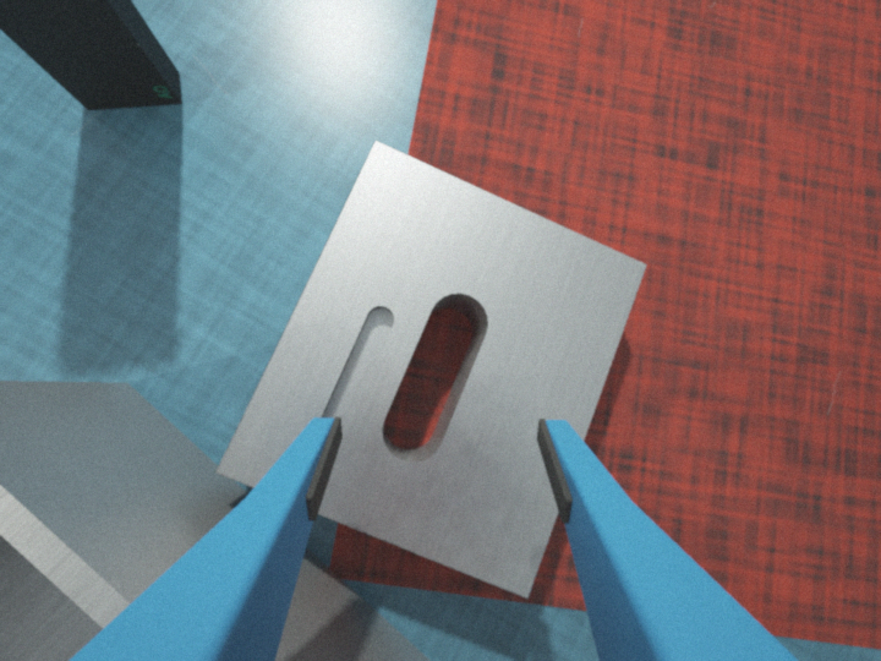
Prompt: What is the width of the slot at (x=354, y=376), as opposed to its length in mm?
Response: About 10 mm

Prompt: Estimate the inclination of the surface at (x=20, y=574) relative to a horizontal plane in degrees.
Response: About 0 degrees

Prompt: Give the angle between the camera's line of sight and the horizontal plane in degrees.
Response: About 81 degrees

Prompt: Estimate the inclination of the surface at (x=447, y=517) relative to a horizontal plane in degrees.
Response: About 0 degrees

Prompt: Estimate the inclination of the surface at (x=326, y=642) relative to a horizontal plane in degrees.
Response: About 90 degrees

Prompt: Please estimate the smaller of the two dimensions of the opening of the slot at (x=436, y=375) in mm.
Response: About 23 mm

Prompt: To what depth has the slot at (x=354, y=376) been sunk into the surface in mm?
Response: About 6 mm

